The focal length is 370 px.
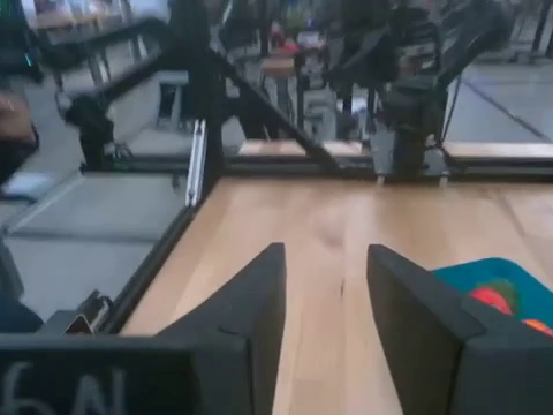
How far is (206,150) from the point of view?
0.71 metres

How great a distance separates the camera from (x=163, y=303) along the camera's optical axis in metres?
0.45

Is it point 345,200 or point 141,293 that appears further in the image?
point 345,200

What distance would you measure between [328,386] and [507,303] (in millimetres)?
183

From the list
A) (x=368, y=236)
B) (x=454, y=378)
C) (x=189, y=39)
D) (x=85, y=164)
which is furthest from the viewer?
(x=85, y=164)

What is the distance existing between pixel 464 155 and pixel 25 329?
31.01 inches

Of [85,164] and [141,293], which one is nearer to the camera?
[141,293]

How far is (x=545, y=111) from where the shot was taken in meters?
3.60

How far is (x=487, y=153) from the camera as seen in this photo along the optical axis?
742mm

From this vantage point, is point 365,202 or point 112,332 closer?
point 112,332

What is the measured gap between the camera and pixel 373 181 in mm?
696

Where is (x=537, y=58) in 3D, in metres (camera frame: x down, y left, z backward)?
(-2.049, -3.587, -5.032)

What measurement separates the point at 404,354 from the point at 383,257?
2.3 cm

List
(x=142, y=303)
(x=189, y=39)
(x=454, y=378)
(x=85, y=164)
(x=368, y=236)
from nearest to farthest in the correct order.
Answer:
(x=454, y=378) → (x=142, y=303) → (x=368, y=236) → (x=189, y=39) → (x=85, y=164)

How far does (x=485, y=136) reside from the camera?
3.12 m

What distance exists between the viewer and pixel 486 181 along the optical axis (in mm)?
669

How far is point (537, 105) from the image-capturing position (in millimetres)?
3725

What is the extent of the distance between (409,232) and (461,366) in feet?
1.68

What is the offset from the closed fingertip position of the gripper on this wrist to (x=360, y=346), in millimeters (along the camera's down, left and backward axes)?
(121, -71, -266)

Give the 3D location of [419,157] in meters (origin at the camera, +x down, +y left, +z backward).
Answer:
(-0.089, -0.255, -0.661)

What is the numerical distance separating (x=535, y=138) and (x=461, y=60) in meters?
3.00

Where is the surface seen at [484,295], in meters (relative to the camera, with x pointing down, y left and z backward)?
(0.079, -0.186, -0.331)

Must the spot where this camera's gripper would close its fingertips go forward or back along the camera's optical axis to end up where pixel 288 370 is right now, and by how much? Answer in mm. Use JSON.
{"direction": "forward", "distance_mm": 246}

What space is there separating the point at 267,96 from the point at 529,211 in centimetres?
46.6

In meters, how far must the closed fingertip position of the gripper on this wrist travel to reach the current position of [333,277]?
0.37

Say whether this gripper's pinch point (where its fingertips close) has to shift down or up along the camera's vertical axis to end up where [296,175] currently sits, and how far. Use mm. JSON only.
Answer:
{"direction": "up", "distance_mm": 79}

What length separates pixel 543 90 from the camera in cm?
413.8
